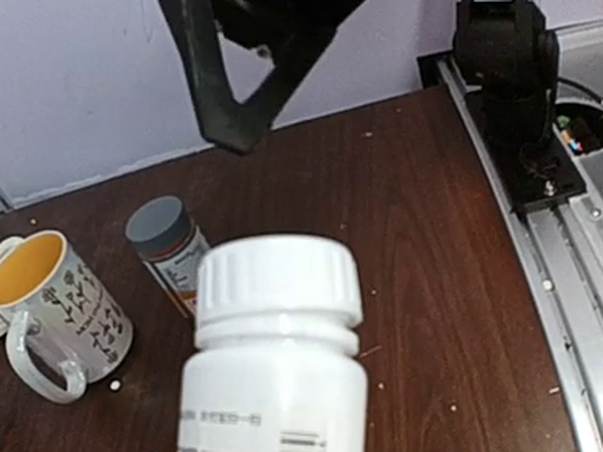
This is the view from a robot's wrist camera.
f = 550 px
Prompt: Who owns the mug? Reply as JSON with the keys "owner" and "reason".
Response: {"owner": null, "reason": "The photo can't show who owns the mug."}

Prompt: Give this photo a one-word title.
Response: Tabletop

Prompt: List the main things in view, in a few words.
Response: mug, two capped containers, brown tabletop, black robotic parts, metal rails

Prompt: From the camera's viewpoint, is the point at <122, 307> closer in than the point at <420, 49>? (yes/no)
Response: Yes.

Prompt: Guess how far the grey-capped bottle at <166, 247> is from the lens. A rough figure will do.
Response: About 41 cm.

